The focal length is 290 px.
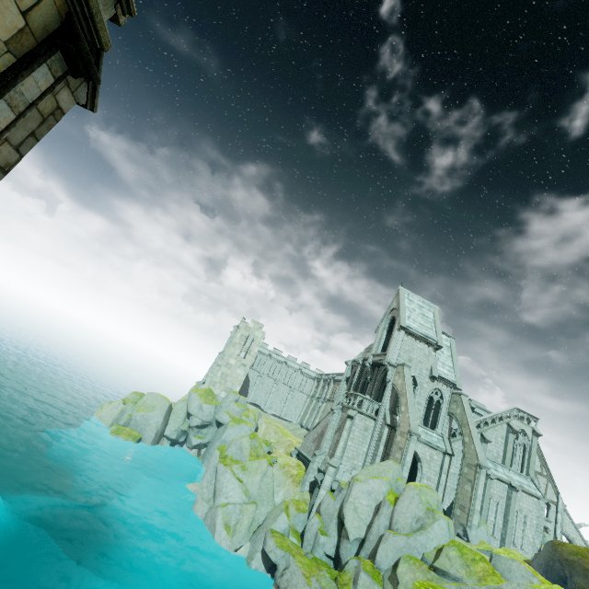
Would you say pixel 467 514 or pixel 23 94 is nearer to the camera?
pixel 23 94

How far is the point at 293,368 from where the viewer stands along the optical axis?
63906mm

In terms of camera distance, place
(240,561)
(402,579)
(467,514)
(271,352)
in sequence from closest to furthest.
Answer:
1. (402,579)
2. (240,561)
3. (467,514)
4. (271,352)

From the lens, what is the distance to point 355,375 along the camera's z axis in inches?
1442

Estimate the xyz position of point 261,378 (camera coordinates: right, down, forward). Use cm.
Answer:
(-684, 1763, 6166)

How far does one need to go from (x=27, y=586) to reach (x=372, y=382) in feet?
95.0

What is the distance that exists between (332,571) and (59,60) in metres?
26.2

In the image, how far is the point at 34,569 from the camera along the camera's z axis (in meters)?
15.6

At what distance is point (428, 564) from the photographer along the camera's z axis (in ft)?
50.3

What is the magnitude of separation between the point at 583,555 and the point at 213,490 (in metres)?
26.4

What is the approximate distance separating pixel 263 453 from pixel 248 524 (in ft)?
20.6

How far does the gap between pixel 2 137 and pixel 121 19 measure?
11.5 feet

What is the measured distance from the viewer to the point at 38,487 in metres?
31.0

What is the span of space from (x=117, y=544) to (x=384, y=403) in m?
24.4

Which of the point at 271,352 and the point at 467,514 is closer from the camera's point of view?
the point at 467,514

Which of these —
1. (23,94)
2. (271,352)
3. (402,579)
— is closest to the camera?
(23,94)

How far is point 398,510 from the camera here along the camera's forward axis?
18125 millimetres

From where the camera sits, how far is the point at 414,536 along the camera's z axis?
54.2 ft

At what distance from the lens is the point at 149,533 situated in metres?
22.7

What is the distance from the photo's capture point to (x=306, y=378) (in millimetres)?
64188

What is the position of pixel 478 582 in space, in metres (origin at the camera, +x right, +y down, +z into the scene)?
(8.35, 13.08, 13.40)

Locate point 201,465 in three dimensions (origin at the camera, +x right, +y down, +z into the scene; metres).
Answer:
(-12.39, 22.64, 39.06)
